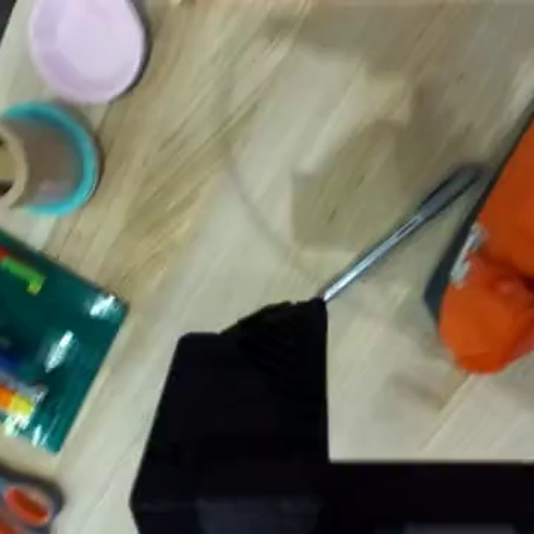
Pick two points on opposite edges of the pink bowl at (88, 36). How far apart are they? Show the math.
Physical size ≈ 8.2 cm
Edges: (30, 51), (149, 51)
Size in pixels = 149 - 30 = 119 px
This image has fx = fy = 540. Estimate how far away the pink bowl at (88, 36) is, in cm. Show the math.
Distance = focal length * physical size / size in pixels = 540 * 8.2 / 119 = 37.2 cm
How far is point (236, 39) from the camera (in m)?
0.353
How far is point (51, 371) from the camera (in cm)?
44.1
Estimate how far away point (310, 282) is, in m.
0.391
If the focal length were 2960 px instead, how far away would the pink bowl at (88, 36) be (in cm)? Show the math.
Distance = focal length * physical size / size in pixels = 2960 * 8.2 / 119 = 204.0 cm
